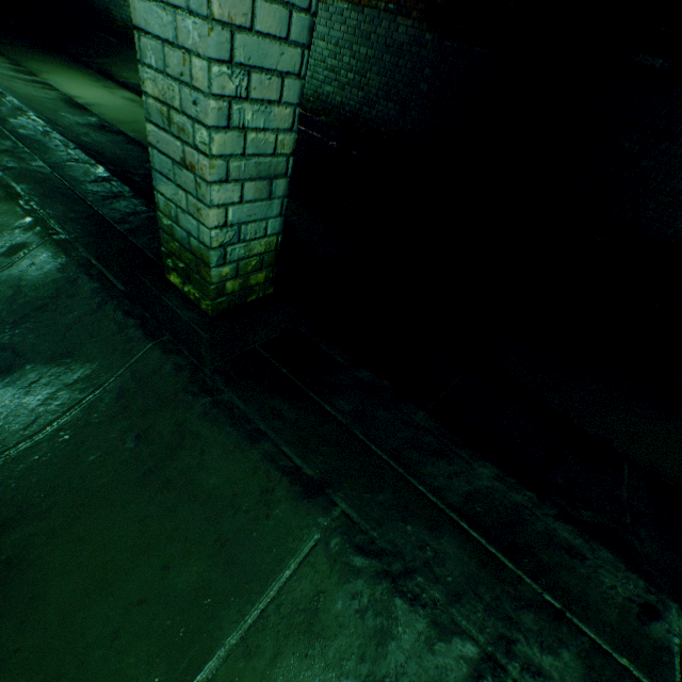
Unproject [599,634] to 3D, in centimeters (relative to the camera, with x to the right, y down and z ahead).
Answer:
(96, 109, 126)

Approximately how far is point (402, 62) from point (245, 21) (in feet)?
17.8

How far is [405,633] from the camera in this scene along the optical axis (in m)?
1.15

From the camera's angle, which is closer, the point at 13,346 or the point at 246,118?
the point at 246,118

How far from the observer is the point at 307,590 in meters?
1.24

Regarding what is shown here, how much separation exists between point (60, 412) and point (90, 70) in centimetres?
1041

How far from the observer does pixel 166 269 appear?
1807 mm

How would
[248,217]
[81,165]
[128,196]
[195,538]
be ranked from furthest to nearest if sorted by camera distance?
[81,165]
[128,196]
[248,217]
[195,538]

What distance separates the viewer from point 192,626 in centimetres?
121

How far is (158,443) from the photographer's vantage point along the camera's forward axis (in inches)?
60.8

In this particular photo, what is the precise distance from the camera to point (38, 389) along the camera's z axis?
171 centimetres

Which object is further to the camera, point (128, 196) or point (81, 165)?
point (81, 165)

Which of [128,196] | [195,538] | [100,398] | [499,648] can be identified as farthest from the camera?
[128,196]

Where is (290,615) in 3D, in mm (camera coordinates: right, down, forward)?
(-180, 977, 1214)

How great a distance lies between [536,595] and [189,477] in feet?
4.81

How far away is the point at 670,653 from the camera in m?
1.27

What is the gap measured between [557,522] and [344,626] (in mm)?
1067

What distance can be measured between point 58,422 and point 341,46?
684 cm

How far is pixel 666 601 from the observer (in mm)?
1415

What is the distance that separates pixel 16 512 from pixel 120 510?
1.31ft

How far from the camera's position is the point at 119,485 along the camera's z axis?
1.46m

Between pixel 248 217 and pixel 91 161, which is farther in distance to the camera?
pixel 91 161

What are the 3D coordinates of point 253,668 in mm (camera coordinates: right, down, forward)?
(-295, 1098, 1143)
